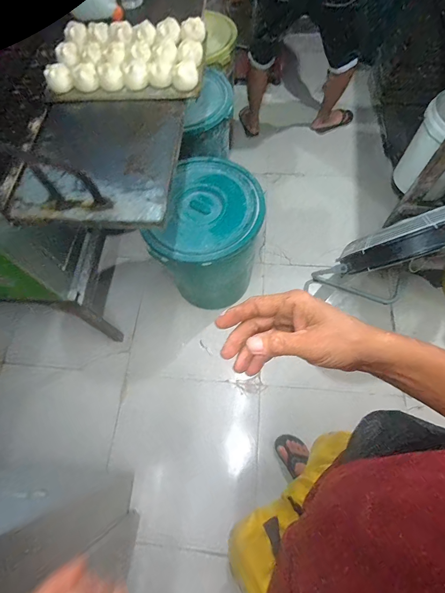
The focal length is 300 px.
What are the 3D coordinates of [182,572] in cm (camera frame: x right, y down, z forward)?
(-14.1, 97.7, 107.3)

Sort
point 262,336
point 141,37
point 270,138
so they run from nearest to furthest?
point 262,336 < point 141,37 < point 270,138

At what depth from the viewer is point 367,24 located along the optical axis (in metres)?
1.487

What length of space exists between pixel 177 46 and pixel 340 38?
4.072 feet

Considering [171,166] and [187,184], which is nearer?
[171,166]

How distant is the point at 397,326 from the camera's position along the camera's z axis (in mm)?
1385

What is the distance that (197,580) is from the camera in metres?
1.068

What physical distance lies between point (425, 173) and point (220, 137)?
87.3 centimetres

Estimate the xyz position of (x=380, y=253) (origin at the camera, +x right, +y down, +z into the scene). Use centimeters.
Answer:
(53.9, -14.7, 103.6)

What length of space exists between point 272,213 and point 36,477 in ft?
5.188

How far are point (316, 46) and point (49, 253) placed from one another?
1861mm

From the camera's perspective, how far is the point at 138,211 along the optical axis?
2.233 ft

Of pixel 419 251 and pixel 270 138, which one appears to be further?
pixel 270 138

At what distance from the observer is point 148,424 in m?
1.285

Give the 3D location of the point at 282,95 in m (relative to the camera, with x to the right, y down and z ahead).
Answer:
(0.410, -1.369, 2.066)

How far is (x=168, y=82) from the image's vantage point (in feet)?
2.652

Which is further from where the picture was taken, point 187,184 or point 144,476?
point 144,476

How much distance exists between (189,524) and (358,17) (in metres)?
2.389

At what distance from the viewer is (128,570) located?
103.2 centimetres

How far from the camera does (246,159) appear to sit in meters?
1.864

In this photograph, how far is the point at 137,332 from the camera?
1.367 meters

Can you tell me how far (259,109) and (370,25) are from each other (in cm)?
63.0

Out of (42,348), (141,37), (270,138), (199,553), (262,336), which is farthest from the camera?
(270,138)
